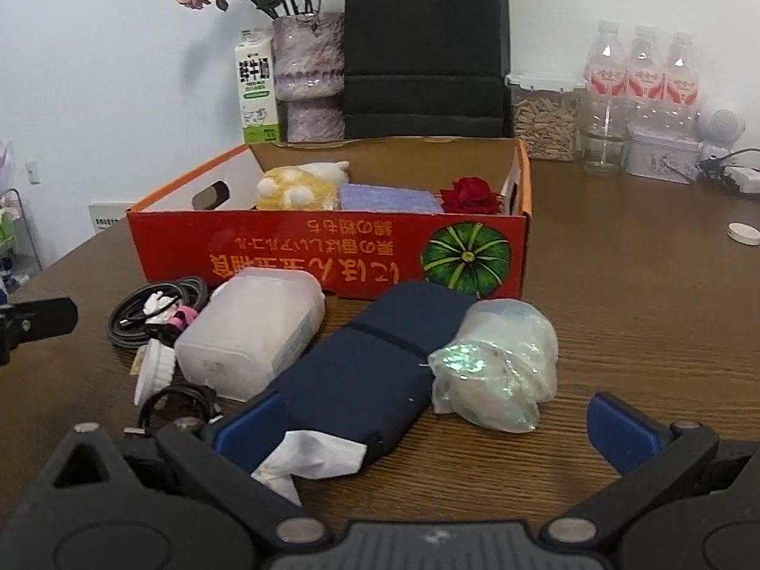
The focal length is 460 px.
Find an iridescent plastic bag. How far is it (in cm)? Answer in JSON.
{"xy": [494, 373], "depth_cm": 19.8}
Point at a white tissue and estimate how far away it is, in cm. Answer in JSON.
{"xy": [311, 455], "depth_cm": 18.3}
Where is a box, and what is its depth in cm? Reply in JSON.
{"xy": [201, 225], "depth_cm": 31.6}
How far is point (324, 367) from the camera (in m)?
0.231
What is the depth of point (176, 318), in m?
0.279
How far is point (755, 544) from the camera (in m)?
0.044
